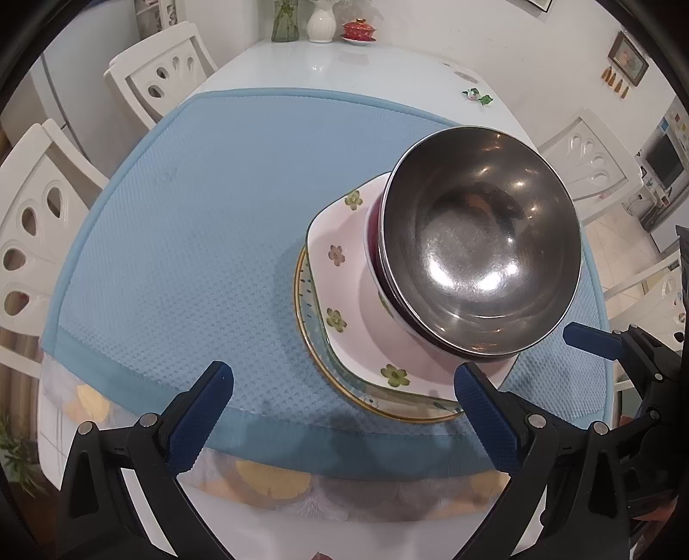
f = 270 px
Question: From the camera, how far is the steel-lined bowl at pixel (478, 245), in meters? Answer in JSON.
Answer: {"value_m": 0.135}

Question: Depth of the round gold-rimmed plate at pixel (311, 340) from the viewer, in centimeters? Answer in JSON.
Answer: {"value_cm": 17.6}

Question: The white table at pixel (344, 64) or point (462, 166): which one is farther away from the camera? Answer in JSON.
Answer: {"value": "white table at pixel (344, 64)"}

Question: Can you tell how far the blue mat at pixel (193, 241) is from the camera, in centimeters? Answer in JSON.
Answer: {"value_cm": 22.7}

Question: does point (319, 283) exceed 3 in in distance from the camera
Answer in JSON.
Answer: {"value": true}

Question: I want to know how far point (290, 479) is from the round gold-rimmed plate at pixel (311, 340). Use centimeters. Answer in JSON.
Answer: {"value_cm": 11.2}

